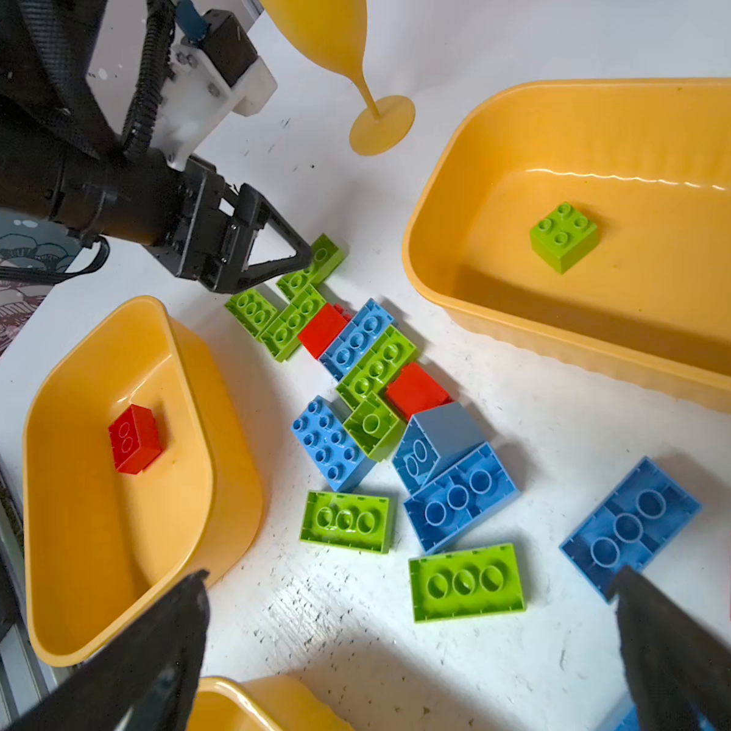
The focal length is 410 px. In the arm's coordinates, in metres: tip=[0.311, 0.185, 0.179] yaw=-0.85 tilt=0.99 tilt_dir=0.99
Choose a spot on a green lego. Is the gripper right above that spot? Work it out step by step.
Green lego: pixel (466, 582)
Where the gripper would land: (517, 586)
Offset right in the image ≈ -0.029 m
Offset up in the image ≈ 0.002 m
Image right, in the arm's axes = (cos(yaw), sin(yaw)) = (cos(-0.85), sin(-0.85)) = (0.660, -0.751)
Image up, in the arm's axes = (-sin(yaw), cos(yaw)) = (0.751, 0.660)
Move = offset right × image right + offset up × image up = -0.029 × (0.660, -0.751) + 0.002 × (0.751, 0.660) = (-0.018, 0.023) m
Target = tip + move = (0.311, 0.185) + (-0.018, 0.023) = (0.293, 0.208) m
Length of the move = √((-0.018)² + 0.023²) = 0.029 m
Lined up (within 0.02 m)? 0.029 ≥ 0.02, so no
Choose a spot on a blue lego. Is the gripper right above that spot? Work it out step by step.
Blue lego: pixel (630, 526)
Where the gripper would land: (517, 586)
Offset right in the image ≈ 0.061 m
Offset up in the image ≈ 0.025 m
Image right, in the arm's axes = (cos(yaw), sin(yaw)) = (cos(-0.85), sin(-0.85)) = (0.660, -0.751)
Image up, in the arm's axes = (-sin(yaw), cos(yaw)) = (0.751, 0.660)
Move = offset right × image right + offset up × image up = 0.061 × (0.660, -0.751) + 0.025 × (0.751, 0.660) = (0.059, -0.029) m
Target = tip + move = (0.311, 0.185) + (0.059, -0.029) = (0.370, 0.156) m
Length of the move = √(0.059² + (-0.029)²) = 0.066 m
Lined up (within 0.02 m)? 0.066 ≥ 0.02, so no
